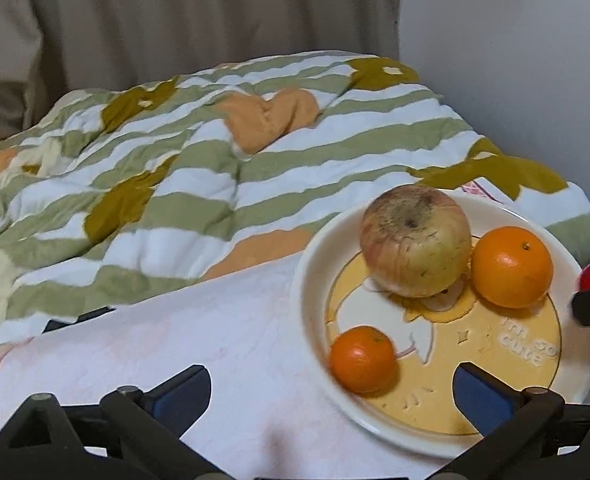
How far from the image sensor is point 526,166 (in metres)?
0.480

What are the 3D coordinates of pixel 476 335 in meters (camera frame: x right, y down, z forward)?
(0.115, 0.060, 0.231)

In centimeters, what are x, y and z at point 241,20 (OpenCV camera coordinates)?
(-18.7, -71.7, 115.3)

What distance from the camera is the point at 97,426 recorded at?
0.287 ft

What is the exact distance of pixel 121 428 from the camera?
0.078m

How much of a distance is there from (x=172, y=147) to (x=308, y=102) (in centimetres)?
29.7

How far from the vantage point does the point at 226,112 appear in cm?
77.2

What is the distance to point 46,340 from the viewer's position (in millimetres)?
278

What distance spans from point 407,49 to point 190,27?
69.2 cm

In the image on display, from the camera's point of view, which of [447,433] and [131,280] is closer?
[447,433]

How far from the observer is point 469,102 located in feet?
3.093

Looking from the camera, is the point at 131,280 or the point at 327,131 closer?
the point at 131,280

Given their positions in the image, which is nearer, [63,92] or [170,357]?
[170,357]

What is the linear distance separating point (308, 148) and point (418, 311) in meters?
0.548

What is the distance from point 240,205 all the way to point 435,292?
46.7 cm

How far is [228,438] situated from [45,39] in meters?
1.268

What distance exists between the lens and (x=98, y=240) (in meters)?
0.619

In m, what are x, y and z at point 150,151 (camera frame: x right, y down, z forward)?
(-0.299, -0.185, 0.770)

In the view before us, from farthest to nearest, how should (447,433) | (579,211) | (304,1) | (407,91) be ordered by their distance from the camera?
(304,1)
(407,91)
(579,211)
(447,433)

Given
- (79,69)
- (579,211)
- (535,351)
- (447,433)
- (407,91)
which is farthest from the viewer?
(79,69)

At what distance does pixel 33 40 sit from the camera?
0.846 meters

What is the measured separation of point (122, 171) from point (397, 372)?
2.306ft

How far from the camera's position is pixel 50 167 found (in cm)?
81.8
